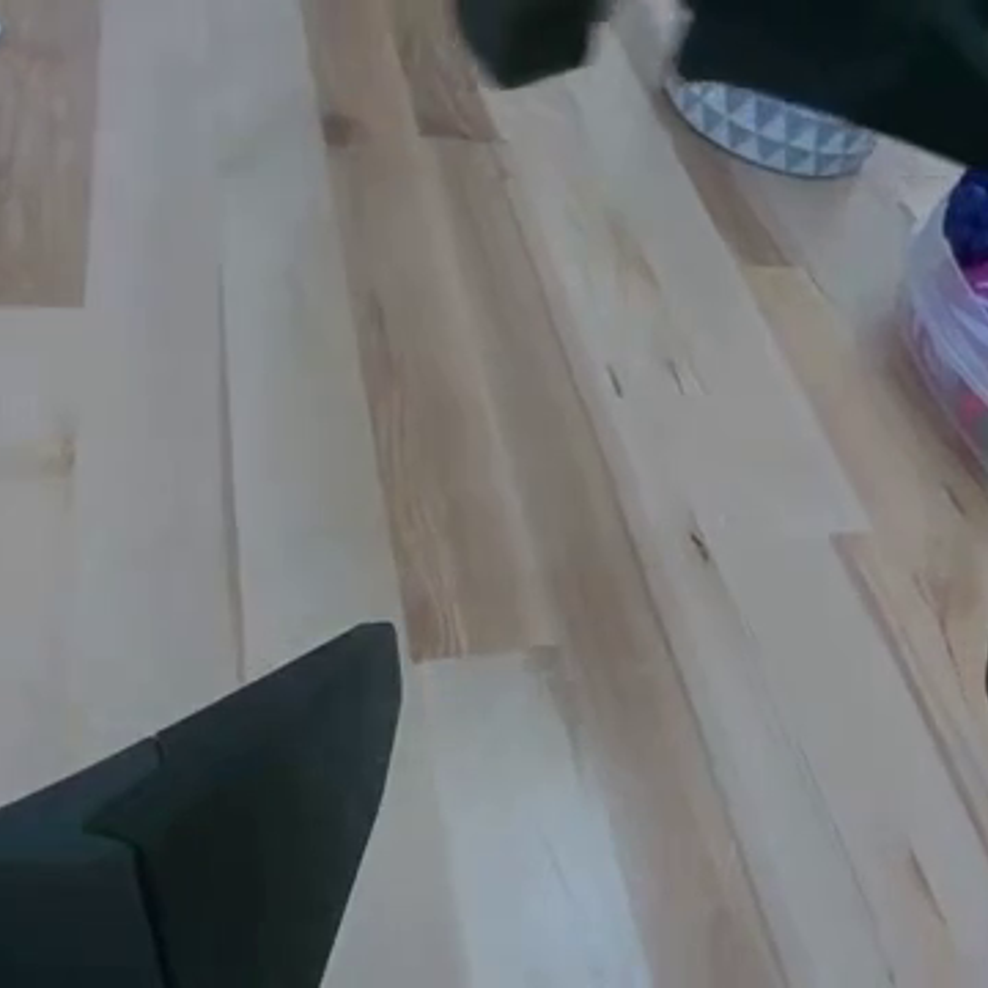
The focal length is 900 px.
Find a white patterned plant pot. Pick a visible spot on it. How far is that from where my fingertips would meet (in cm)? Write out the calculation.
Where the fingertips would meet: pixel (699, 653), depth ~ 10.9 cm
White patterned plant pot: pixel (789, 138), depth ~ 45.5 cm
Forward = object depth - fingertip depth = 45.5 - 10.9 = 34.6 cm
Right of the fingertips ~ 8.0 cm
Down from the fingertips ~ -20.4 cm
Straight-line distance = sqrt(forward**2 + right**2 + down**2) = sqrt(34.6**2 + 8.0**2 + (-20.4)**2) = 41.0 cm
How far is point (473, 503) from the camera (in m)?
0.291
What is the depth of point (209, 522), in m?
0.262
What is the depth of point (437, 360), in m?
0.325
